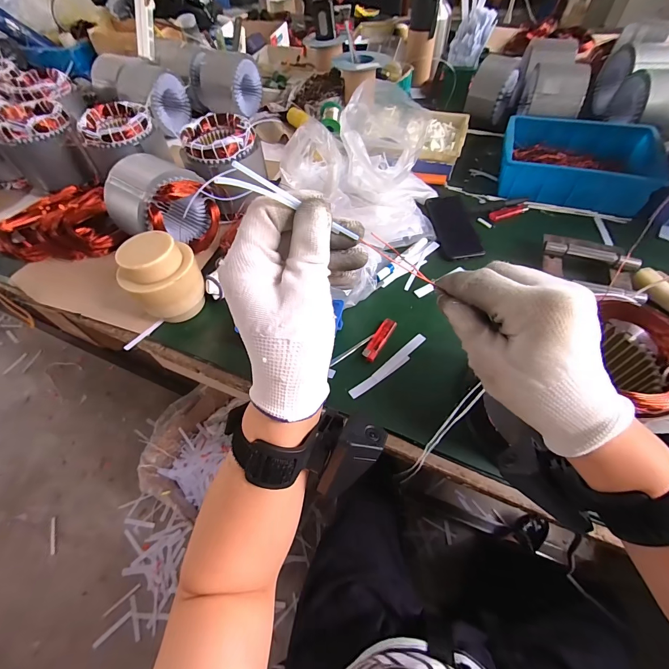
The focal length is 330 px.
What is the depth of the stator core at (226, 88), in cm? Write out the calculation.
Endpoints: (191, 83), (262, 84)
Physical span ≈ 20.7 cm
Apparent span = sqrt((262 - 191)^2 + (84 - 83)^2) = 71 px
Distance = focal length * physical span / apparent span = 330 * 20.7 / 71 = 96.2 cm
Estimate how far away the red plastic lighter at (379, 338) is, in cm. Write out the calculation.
Endpoints: (392, 320), (365, 359)
Physical span ≈ 7.6 cm
Apparent span = sqrt((392 - 365)^2 + (359 - 320)^2) = 47 px
Distance = focal length * physical span / apparent span = 330 * 7.6 / 47 = 53.4 cm
